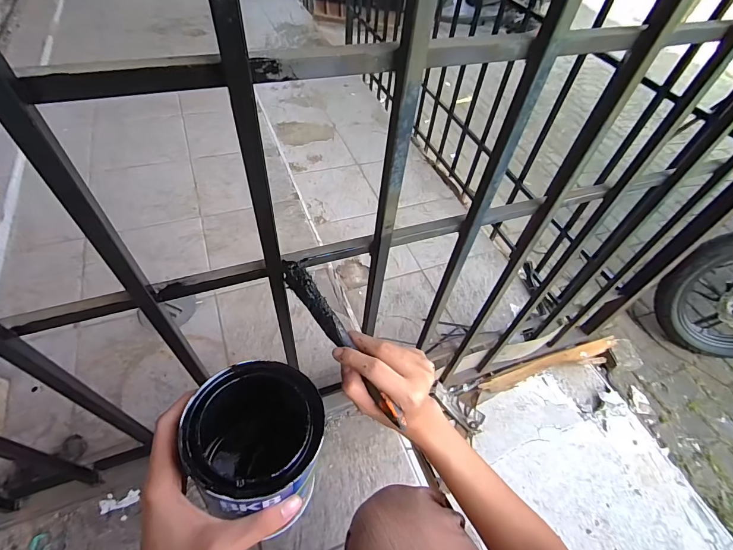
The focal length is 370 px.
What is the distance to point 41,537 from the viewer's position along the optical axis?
581 millimetres

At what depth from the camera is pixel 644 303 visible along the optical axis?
1.311 meters

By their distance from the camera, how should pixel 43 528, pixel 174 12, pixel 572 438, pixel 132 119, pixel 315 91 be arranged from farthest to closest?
pixel 174 12 → pixel 315 91 → pixel 132 119 → pixel 572 438 → pixel 43 528

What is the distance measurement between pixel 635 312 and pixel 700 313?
243mm

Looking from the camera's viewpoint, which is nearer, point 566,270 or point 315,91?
point 566,270

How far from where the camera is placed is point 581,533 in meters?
0.733

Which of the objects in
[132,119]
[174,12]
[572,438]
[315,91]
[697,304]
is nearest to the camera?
[572,438]

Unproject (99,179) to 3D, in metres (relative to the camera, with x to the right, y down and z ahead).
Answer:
(-0.790, -0.282, 1.086)

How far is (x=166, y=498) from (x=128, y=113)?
69.19 inches

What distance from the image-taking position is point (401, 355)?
326 millimetres

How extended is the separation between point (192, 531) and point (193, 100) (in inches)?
59.07

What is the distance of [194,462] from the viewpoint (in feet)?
0.790

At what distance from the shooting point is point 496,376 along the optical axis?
0.939 m

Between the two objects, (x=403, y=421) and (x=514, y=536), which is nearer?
(x=403, y=421)

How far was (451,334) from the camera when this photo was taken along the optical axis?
3.359ft

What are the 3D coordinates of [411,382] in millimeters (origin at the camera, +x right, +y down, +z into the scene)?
(39, 92, 313)

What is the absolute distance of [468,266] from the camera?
3.902 ft

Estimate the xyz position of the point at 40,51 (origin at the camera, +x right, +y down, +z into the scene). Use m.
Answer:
(-1.366, -0.938, 1.539)

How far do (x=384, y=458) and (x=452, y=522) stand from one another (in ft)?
1.188

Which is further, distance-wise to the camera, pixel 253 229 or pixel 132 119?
pixel 132 119

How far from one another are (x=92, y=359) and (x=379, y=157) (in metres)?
1.150

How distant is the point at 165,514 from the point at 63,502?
0.563 m

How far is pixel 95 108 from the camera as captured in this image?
1.417 m
